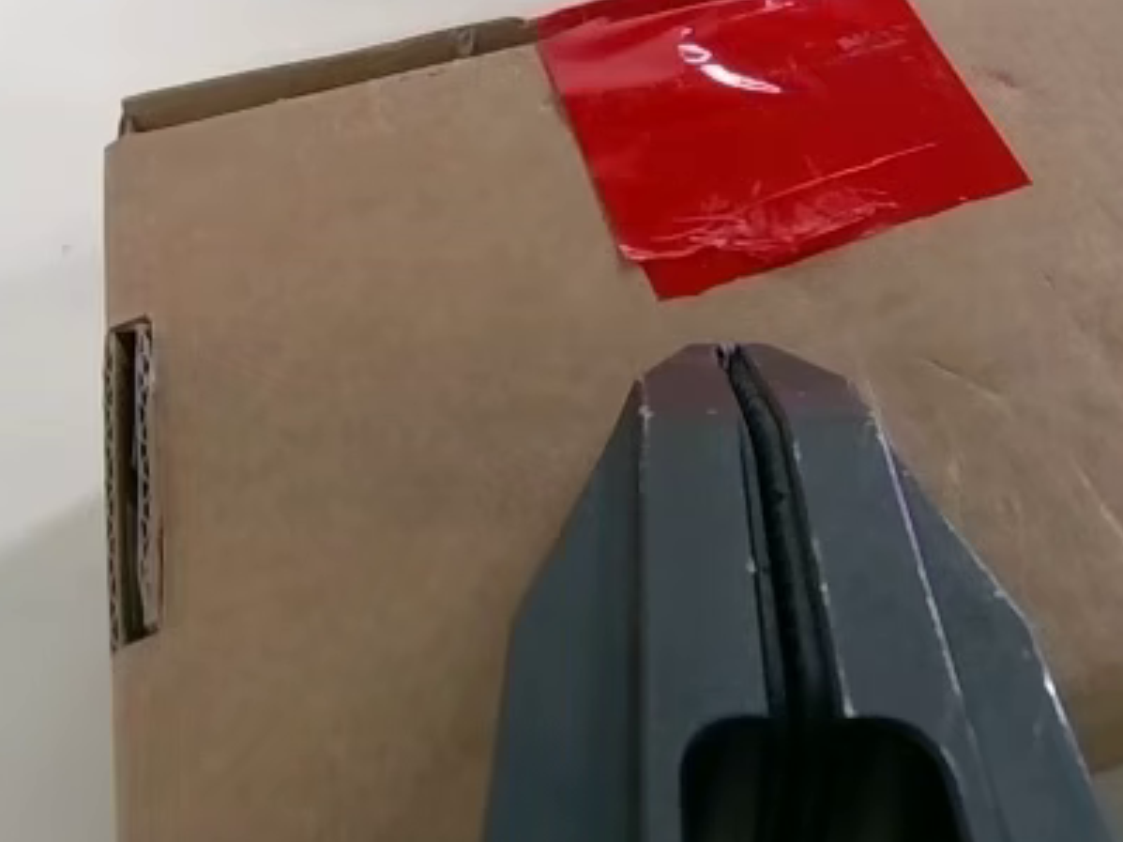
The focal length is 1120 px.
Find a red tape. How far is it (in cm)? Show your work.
Pixel: (772, 145)
Endpoints: (588, 166), (941, 50)
Size in pixels = √((941 - 588)² + (166 - 50)²) = 372 px
Physical size ≈ 4.3 cm
Distance from the camera = focal length · physical size / size in pixels = 1120 · 4.3 / 372 = 12.9 cm
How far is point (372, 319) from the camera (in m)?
0.111
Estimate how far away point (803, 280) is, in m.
0.111
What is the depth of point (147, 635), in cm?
9.2
